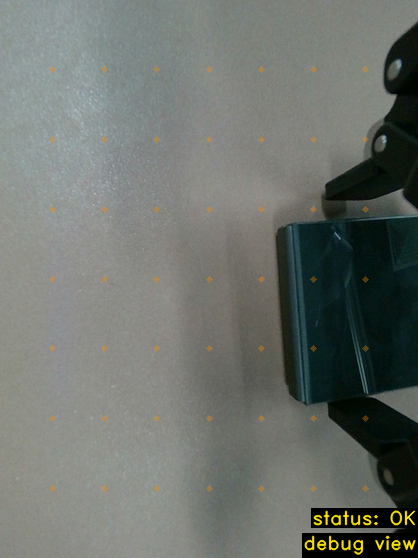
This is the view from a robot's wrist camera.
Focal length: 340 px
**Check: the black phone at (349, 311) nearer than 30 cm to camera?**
Yes

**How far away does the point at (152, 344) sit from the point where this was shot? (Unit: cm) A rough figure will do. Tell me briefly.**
Approximately 13 cm.

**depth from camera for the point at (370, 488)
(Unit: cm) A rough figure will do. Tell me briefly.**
Close to 15 cm.

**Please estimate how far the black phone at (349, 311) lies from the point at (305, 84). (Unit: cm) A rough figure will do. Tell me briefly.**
~10 cm

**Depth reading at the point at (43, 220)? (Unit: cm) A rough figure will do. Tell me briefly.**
13 cm, roughly.

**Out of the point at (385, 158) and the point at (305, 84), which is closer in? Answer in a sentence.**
The point at (385, 158) is nearer the lens.

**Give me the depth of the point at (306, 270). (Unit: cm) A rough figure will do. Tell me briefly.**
Depth: 12 cm.

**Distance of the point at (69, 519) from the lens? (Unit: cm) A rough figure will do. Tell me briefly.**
Looks like 13 cm.

